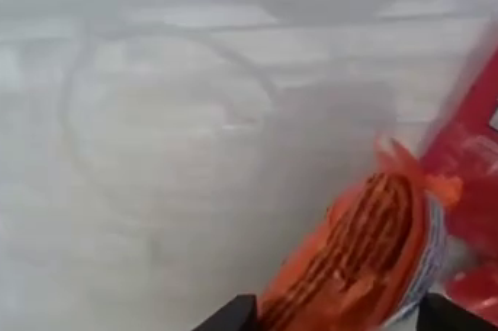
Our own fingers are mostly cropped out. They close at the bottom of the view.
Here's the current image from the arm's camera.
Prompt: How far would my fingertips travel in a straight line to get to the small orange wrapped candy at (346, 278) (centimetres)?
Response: 1.5cm

